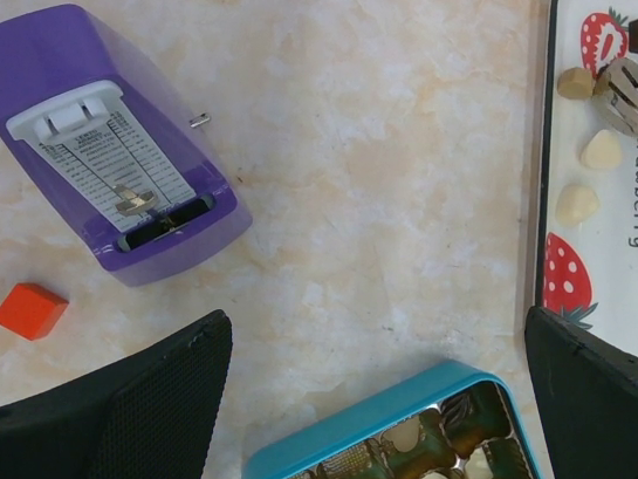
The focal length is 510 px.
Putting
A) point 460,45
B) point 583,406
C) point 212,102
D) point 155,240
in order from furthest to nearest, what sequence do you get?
point 460,45, point 212,102, point 155,240, point 583,406

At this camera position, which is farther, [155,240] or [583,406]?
[155,240]

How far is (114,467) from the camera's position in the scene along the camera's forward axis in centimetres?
8.6

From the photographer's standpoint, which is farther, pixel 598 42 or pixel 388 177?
pixel 598 42

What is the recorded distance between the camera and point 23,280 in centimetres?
33.5

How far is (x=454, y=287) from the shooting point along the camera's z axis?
0.374 m

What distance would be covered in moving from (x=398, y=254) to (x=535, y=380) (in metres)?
0.238

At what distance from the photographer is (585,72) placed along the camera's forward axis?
1.263 ft

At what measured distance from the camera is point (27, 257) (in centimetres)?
33.7

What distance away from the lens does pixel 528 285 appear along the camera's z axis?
38.2cm

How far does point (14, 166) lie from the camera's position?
340 mm

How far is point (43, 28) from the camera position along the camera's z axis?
15.8 cm

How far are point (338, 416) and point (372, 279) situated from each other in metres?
0.098

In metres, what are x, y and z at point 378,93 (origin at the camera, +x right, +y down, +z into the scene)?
(0.045, -0.109, 0.378)

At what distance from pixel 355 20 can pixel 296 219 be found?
15.6 cm

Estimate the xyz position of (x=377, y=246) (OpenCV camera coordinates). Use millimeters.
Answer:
(44, 5, 368)

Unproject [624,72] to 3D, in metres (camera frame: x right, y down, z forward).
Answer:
(0.239, -0.132, 0.373)

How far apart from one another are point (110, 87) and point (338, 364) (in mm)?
250

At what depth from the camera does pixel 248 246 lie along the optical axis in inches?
14.00

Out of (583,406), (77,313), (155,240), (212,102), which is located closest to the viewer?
(583,406)

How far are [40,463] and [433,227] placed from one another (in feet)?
1.090

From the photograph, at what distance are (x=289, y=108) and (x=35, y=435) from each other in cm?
32.2

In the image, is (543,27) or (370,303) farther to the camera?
(543,27)
